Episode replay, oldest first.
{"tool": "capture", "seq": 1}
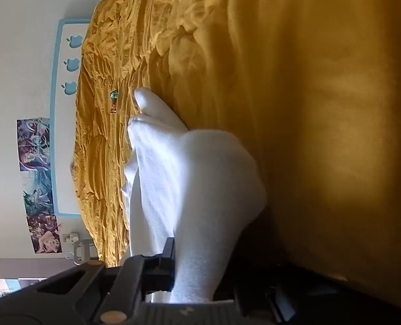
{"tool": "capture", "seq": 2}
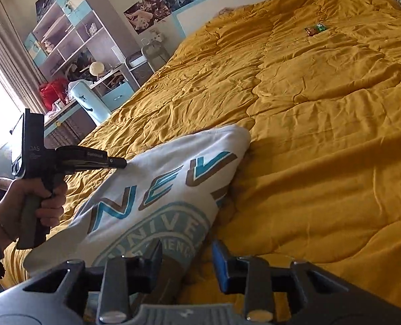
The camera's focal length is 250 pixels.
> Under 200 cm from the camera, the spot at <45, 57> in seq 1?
yep
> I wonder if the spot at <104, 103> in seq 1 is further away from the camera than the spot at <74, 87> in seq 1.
nope
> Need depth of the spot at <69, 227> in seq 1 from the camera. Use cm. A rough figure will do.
191 cm
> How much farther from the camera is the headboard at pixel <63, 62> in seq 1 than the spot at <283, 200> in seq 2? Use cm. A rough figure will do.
121 cm
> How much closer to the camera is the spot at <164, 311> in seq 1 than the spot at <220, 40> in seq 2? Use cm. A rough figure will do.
140 cm
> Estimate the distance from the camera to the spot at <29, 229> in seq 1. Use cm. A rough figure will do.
176 cm
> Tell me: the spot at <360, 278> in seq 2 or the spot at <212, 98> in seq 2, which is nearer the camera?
the spot at <360, 278> in seq 2
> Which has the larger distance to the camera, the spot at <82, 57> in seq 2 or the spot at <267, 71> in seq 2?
the spot at <82, 57> in seq 2
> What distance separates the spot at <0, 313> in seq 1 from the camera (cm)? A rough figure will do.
4 cm
